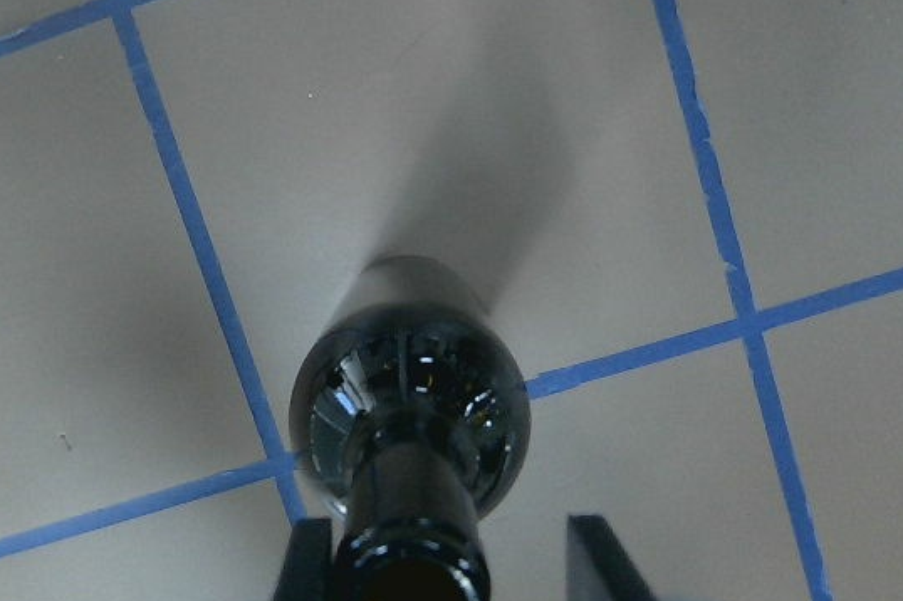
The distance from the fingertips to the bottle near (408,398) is 2 inches.
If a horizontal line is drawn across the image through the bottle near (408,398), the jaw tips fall below it.
